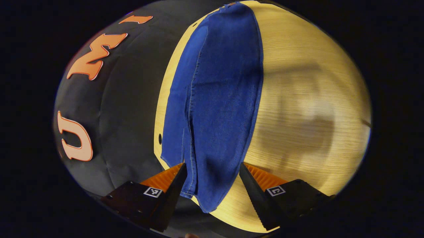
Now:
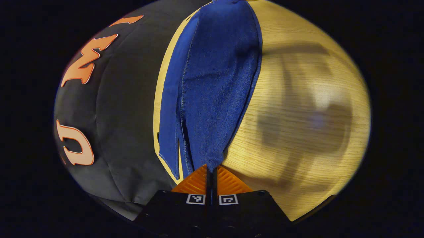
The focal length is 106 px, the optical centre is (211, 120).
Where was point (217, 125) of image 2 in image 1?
[219, 122]
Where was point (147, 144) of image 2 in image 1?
[147, 145]
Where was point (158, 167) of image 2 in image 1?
[156, 168]
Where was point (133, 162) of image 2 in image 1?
[132, 161]
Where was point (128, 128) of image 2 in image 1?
[130, 127]
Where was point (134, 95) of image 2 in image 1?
[138, 97]
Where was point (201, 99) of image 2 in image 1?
[206, 103]
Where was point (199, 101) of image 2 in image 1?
[205, 105]
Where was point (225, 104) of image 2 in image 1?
[225, 107]
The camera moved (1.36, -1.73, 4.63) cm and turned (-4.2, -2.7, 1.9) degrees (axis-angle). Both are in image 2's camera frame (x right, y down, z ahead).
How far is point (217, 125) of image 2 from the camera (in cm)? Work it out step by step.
Same point in image 1: (219, 122)
Lens distortion: small
With the camera's turn undone = (219, 122) rotated by (4.2, 2.7, -1.9) degrees = (224, 114)
Disparity in y = 114 − 125 = -11 px
Pixels from centre = 114 − 120 = -6 px
Depth = (focal length × move down − pixels from centre × move ahead) ÷ disparity = (106 × (-1.73) − (-6) × 4.63) ÷ (-11) = (-183.38 − (-27.78)) ÷ (-11) = -155.6 ÷ (-11) = 14.1 cm
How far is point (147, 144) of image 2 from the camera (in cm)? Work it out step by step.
Same point in image 1: (147, 145)
Lens distortion: too large to triangulate
Estimated depth ≈ 50.8 cm
